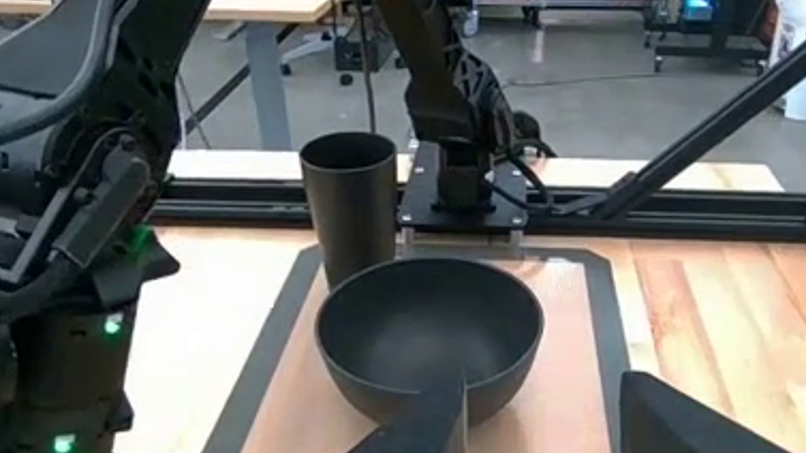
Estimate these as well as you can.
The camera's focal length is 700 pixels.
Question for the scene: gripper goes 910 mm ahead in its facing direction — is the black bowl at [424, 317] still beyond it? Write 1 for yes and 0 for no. 0
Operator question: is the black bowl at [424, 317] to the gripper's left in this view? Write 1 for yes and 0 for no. 1
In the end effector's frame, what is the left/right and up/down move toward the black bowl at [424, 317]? left: 57 mm, down: 143 mm
